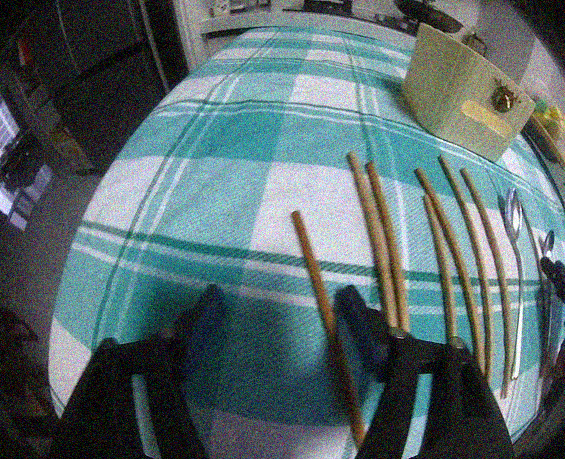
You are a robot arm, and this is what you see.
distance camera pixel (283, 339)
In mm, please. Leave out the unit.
108
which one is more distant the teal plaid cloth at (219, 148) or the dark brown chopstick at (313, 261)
teal plaid cloth
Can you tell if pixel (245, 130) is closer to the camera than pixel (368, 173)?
Nope
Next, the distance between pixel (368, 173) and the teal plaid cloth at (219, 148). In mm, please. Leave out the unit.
125
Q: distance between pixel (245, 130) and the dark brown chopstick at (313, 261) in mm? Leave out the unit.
135
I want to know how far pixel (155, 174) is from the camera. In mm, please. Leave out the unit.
162
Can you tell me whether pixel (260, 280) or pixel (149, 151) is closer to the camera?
pixel (260, 280)
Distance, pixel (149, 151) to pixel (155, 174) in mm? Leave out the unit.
41
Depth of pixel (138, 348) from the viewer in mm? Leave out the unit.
64
